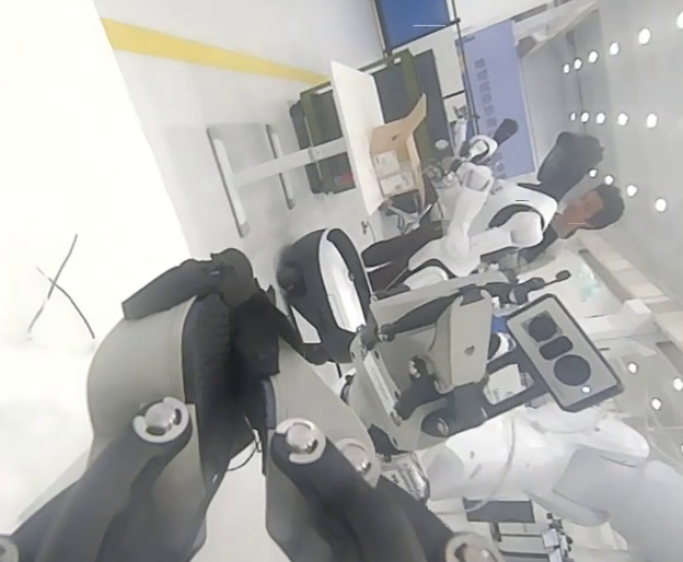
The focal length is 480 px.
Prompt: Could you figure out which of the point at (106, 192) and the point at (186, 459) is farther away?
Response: The point at (106, 192) is more distant.

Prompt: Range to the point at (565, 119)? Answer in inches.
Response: The point at (565, 119) sits about 273.3 inches away.

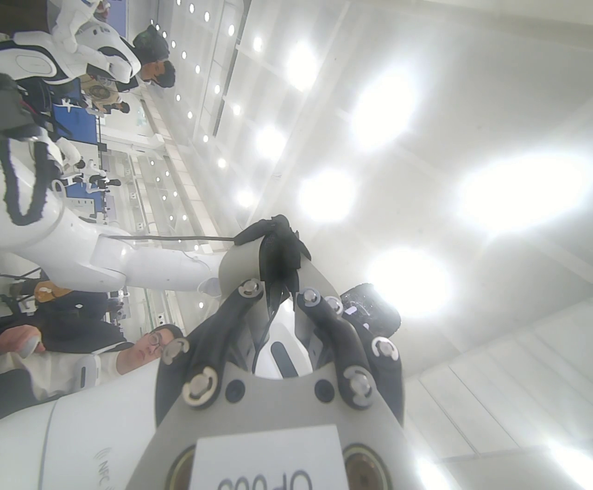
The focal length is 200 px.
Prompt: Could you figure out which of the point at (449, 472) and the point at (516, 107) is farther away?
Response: The point at (449, 472) is more distant.

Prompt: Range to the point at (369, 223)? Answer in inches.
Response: The point at (369, 223) sits about 178.3 inches away.

